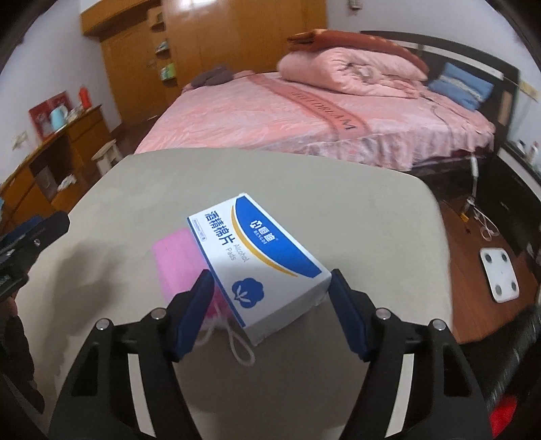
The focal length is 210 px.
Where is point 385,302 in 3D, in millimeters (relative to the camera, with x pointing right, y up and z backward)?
(83, -59, -127)

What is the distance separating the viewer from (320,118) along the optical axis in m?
0.55

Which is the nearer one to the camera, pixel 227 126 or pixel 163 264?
pixel 163 264

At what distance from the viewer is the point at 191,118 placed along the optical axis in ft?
2.14

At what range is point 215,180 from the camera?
0.25m

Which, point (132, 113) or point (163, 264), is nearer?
point (163, 264)

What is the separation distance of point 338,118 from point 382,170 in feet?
1.32

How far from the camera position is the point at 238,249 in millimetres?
127

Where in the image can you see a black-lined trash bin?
(521, 365)

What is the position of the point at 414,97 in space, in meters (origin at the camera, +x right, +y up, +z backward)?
(0.790, 0.686, -0.784)

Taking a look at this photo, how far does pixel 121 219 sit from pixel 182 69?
298.1 cm

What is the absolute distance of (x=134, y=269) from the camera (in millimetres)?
164

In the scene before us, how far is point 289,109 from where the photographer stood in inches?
24.03

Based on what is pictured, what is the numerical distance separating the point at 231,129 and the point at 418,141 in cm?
66.3

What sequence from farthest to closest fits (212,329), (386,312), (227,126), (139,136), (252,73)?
1. (139,136)
2. (252,73)
3. (227,126)
4. (212,329)
5. (386,312)

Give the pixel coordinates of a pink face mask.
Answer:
(179, 260)

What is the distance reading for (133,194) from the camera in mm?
252

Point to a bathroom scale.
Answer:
(500,274)

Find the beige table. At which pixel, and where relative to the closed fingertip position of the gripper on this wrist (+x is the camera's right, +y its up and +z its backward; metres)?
(372, 216), offset (0.096, 0.041, -0.054)

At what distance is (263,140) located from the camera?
494 mm

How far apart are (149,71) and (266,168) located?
11.830ft
